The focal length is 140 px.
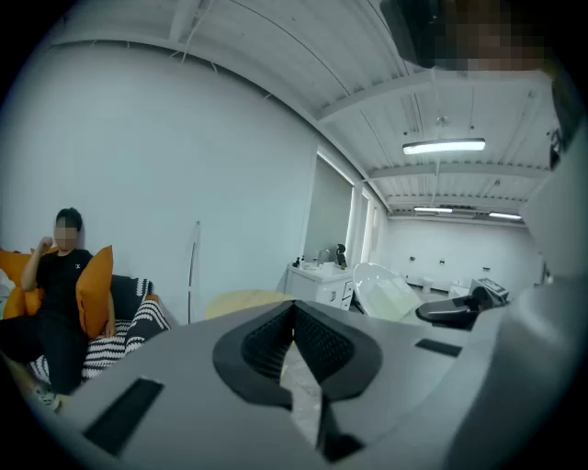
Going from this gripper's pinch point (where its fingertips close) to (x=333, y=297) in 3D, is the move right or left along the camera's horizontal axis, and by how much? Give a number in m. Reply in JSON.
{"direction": "right", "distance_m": 0.454}

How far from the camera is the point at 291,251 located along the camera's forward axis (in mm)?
1641

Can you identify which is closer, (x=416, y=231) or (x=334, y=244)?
(x=334, y=244)

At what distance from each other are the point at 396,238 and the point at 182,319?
6.075m

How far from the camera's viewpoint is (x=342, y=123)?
5.493 feet

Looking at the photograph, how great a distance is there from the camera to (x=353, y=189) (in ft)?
9.754

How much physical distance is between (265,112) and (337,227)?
83.13 inches

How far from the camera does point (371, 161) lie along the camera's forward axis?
247.3cm

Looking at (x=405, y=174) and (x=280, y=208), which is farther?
(x=405, y=174)

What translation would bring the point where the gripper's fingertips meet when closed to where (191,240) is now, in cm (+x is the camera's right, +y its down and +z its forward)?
(-79.7, -0.2, 82.1)

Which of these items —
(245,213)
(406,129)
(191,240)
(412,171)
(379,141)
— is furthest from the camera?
(412,171)

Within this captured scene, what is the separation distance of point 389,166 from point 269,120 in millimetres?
2621

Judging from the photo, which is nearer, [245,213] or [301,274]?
[245,213]

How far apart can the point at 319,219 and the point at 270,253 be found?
102.9cm

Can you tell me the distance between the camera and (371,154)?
7.432 feet

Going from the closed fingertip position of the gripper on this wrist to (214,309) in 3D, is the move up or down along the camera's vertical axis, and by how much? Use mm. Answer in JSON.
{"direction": "down", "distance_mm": 325}

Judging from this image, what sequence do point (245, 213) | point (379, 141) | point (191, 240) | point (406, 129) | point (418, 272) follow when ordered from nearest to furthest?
point (191, 240) → point (245, 213) → point (406, 129) → point (379, 141) → point (418, 272)

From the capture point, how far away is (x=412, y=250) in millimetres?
4131

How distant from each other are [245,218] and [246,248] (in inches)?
11.09

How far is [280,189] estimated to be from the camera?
4.789 ft

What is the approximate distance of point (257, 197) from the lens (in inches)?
50.76

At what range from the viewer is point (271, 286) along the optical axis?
1.476m

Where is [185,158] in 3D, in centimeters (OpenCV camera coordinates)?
(-83.5, -58.5, 82.6)

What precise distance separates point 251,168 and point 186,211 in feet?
2.247

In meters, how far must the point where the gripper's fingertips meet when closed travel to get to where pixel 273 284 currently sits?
1.486

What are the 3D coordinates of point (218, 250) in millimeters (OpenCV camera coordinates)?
(-635, 133, 1079)

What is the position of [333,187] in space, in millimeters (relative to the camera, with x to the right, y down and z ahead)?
(715, -838, 2373)
